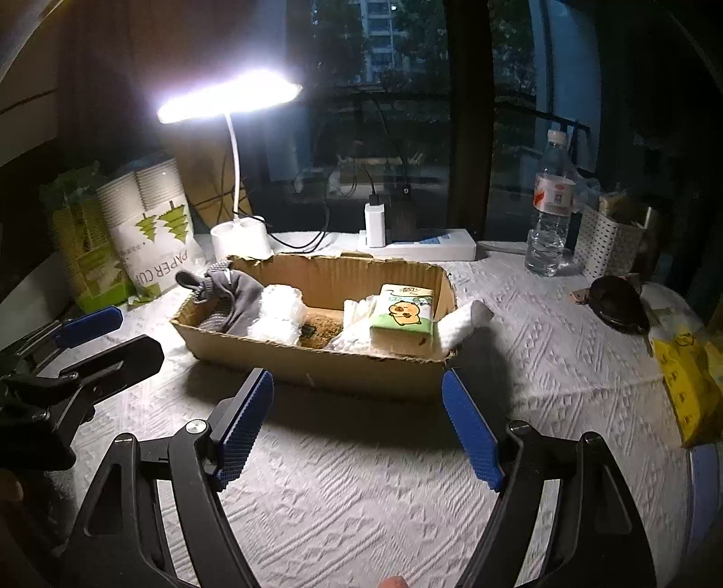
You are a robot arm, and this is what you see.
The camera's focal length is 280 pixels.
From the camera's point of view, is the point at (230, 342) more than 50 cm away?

no

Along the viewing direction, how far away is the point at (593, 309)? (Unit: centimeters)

about 27.6 cm

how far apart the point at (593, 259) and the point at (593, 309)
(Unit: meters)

about 0.118 m

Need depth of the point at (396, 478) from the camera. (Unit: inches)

about 6.7 in

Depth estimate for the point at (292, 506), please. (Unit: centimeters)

about 15.4 cm

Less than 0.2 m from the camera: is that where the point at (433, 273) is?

no

